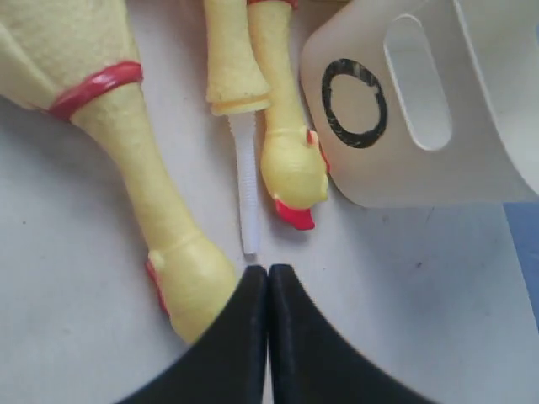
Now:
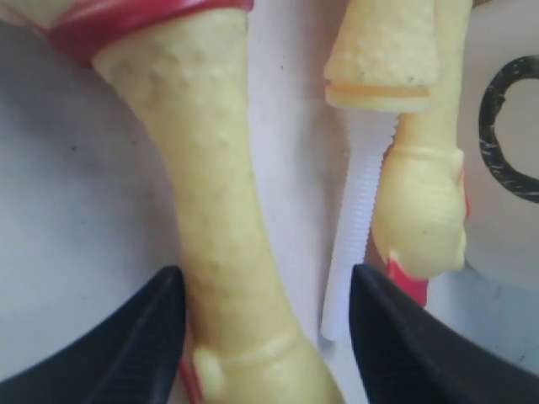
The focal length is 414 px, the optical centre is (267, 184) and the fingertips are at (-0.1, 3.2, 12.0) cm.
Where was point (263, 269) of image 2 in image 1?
[174, 203]
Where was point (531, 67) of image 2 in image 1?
[337, 67]
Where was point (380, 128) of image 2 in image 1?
[245, 122]
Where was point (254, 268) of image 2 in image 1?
[168, 203]
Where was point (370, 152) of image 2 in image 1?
[244, 137]
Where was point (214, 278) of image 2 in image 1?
[148, 211]
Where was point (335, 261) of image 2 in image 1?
[241, 206]
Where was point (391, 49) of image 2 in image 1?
[231, 80]
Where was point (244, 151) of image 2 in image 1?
[152, 146]
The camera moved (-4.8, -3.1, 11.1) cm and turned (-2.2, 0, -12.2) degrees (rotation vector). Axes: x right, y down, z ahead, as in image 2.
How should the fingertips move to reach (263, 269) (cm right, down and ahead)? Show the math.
Match in image 1: (174, 203)
Lens distortion: small
Without the rotation = (174, 203) rotated by (2.2, 0, 12.2) degrees = (174, 167)
Shift in y = 167 - 269 = -102 px
Pixels from centre = 167 - 184 = -17 px
Depth = (focal length × move down - pixels from centre × move ahead) / shift = (414 × (-3.1) - (-17) × 11.1) / (-102) = (-1283.4 - (-188.7)) / (-102) = -1094.7 / (-102) = 10.7 cm
Right of the camera = (x - centre x) × depth / focal length = (263 - 267) × 10.7 / 414 = -0.1 cm
Down from the camera = (y - centre y) × depth / focal length = (269 - 184) × 10.7 / 414 = 2.2 cm
Offset = (right, down, depth) - fingertips = (-0.1, 2.2, 10.7) - (-0.1, 3.2, 12.0) = (0.0, -1.0, -1.3) cm
Would the fingertips close on that exact spot? maybe
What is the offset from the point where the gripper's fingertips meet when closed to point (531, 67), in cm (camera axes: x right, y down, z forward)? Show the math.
Match in image 1: (337, 67)
Lens distortion: small
Without the rotation = (337, 67) rotated by (2.2, 0, 12.2) degrees = (363, 67)
Shift in x = 363 - 531 = -168 px
Pixels from centre = 363 - 267 = 96 px
Depth = (focal length × move right - pixels from centre × move ahead) / shift = (414 × (-4.8) - 96 × 11.1) / (-168) = (-1987.2 - 1065.6) / (-168) = -3052.8 / (-168) = 18.2 cm
Right of the camera = (x - centre x) × depth / focal length = (531 - 267) × 18.2 / 414 = 11.6 cm
Down from the camera = (y - centre y) × depth / focal length = (67 - 184) × 18.2 / 414 = -5.1 cm
Offset = (right, down, depth) - fingertips = (11.6, -5.1, 18.2) - (-0.1, 3.2, 12.0) = (11.7, -8.3, 6.2) cm
Would the fingertips close on that exact spot? no
